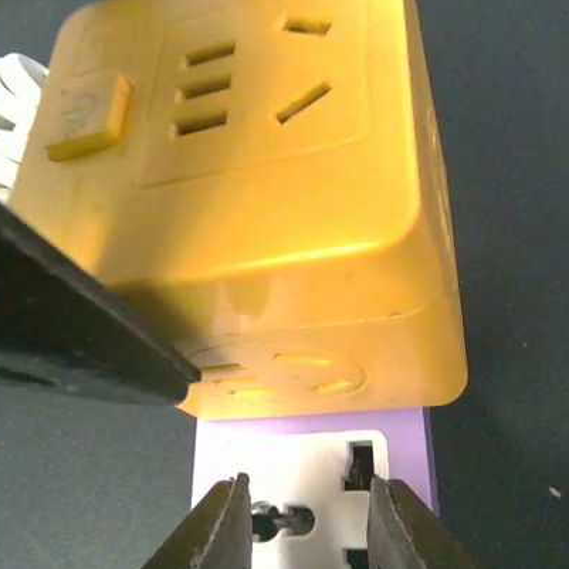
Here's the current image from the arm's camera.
1. vertically in the picture, does the purple power strip at x=405, y=427 go down or up to reach the yellow cube socket at x=247, y=180? Answer in JSON.
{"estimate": "up"}
2. camera-relative depth of the yellow cube socket at x=247, y=180 versus the purple power strip at x=405, y=427: closer or farther? Answer in JSON.
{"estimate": "closer"}
3. For the yellow cube socket at x=247, y=180 to end up at the purple power strip at x=405, y=427, does it shift right or left? Answer in JSON.
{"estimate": "right"}
